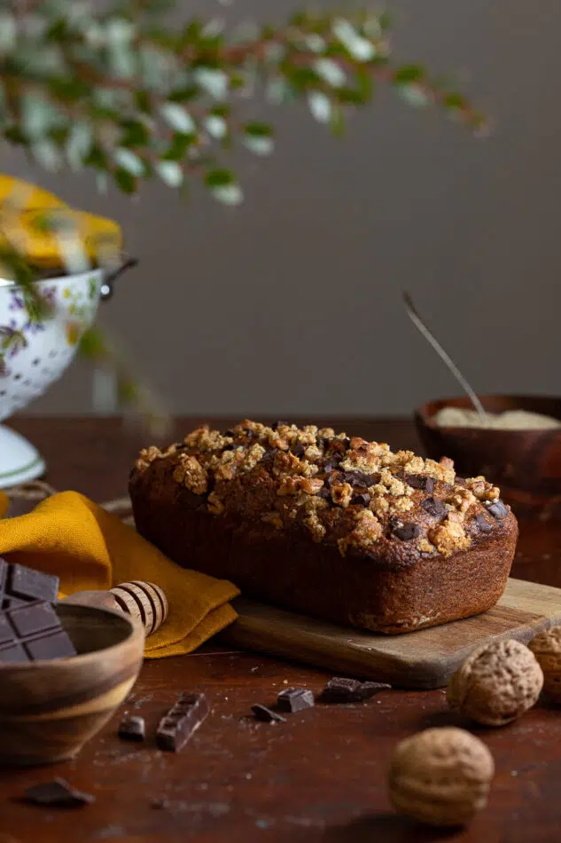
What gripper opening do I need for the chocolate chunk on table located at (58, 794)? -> Approx. 1 centimeter.
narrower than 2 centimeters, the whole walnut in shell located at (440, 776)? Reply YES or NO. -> NO.
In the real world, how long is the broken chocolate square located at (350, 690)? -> Approx. 3 centimeters.
